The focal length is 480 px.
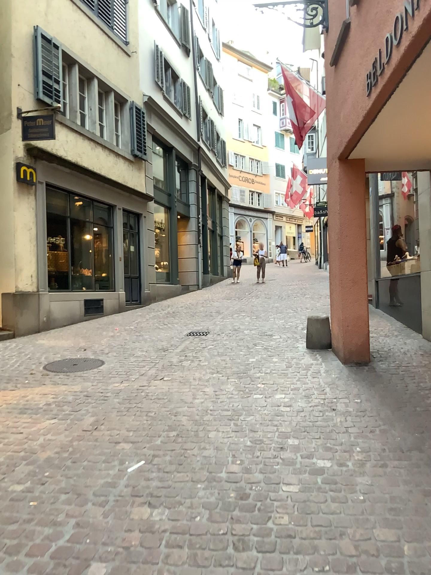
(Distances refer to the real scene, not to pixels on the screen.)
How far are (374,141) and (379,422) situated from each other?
2.59 meters

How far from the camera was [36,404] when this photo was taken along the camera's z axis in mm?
4383

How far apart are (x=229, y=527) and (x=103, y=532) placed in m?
0.60

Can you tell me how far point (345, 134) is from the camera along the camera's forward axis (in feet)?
14.8

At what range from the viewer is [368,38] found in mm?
3586

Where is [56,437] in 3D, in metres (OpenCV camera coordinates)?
(-1.16, 1.15, 3.52)

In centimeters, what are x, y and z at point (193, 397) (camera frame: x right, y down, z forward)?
(-19, 105, 431)

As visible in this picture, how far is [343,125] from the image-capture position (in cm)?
456

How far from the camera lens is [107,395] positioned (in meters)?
4.53

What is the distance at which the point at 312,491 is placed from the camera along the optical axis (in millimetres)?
2529

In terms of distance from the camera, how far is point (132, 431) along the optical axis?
11.7ft

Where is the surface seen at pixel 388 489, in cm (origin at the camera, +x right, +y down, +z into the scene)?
(91, 109, 251)

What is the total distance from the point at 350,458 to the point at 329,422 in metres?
0.61

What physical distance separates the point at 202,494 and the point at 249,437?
0.79 m

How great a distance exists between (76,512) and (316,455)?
4.70 feet

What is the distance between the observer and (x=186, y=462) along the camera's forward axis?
2.97 meters

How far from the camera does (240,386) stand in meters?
4.58
